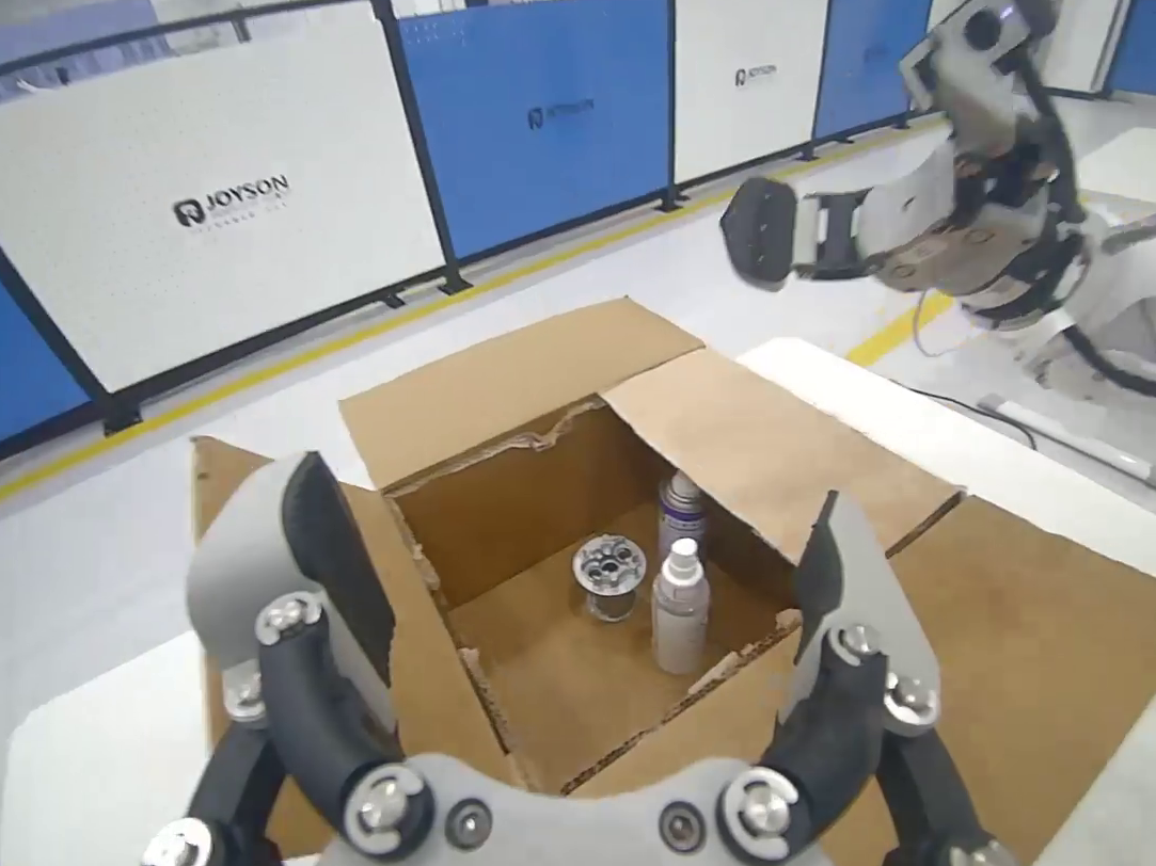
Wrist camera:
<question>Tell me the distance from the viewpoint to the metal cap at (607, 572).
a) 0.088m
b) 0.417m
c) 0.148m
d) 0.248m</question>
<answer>b</answer>
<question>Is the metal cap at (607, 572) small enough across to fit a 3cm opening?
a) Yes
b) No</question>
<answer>b</answer>
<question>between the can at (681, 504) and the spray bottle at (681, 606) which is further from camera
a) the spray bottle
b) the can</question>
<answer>b</answer>
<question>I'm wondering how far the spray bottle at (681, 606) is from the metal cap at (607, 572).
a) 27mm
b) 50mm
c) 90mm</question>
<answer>c</answer>
